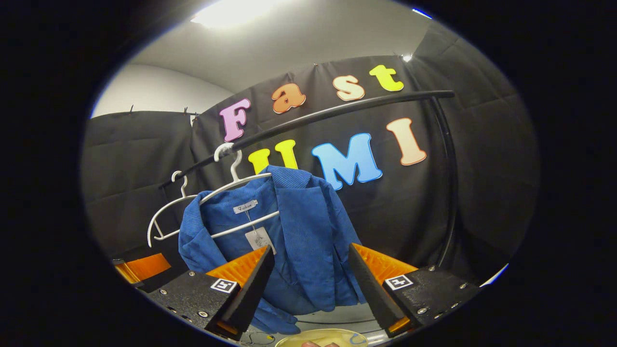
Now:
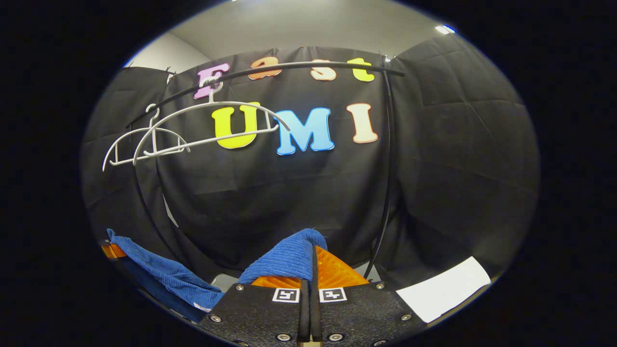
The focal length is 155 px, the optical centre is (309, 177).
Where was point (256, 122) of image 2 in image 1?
[295, 161]
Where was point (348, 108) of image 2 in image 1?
[388, 127]
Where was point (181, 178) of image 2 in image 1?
hidden
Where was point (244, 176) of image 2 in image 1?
hidden
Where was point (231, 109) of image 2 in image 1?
[267, 150]
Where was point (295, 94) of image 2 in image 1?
[329, 123]
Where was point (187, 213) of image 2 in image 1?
hidden
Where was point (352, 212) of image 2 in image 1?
[408, 238]
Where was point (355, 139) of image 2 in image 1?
[403, 161]
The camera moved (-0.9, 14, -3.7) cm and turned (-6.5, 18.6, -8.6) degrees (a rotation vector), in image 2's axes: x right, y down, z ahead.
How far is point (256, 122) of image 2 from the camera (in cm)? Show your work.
Match in image 1: (295, 161)
Lens distortion: too large to triangulate
Depth by eye ≈ 85.2 cm
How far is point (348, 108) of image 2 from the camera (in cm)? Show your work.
Match in image 1: (388, 127)
Lens distortion: too large to triangulate
Depth by eye ≈ 87.2 cm
